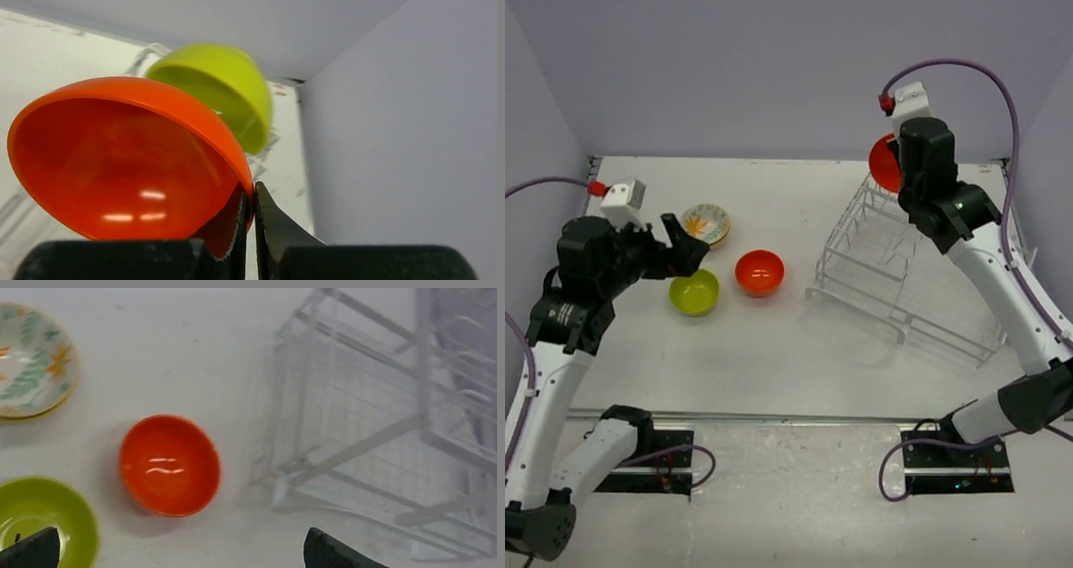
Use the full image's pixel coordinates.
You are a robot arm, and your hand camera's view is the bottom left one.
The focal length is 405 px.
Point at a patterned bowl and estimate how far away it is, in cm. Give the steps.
Pixel: (4, 359)
Opposite edges: (7, 302), (7, 418)
Size in the image = 418 − 302 = 116 px
Real size ≈ 11.2 cm
Depth = focal length × real size ÷ size in the image = 405 × 11.2 ÷ 116 = 39.1 cm
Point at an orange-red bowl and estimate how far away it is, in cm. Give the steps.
Pixel: (170, 465)
Opposite edges: (118, 465), (220, 465)
Size in the image = 220 − 118 = 102 px
Real size ≈ 11.0 cm
Depth = focal length × real size ÷ size in the image = 405 × 11.0 ÷ 102 = 43.7 cm
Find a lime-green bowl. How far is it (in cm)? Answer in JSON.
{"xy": [32, 499], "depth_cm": 38.5}
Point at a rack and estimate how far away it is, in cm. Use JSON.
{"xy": [399, 432], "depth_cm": 33.2}
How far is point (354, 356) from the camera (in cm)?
66.9
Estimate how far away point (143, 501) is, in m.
0.401
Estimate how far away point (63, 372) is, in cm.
40.8
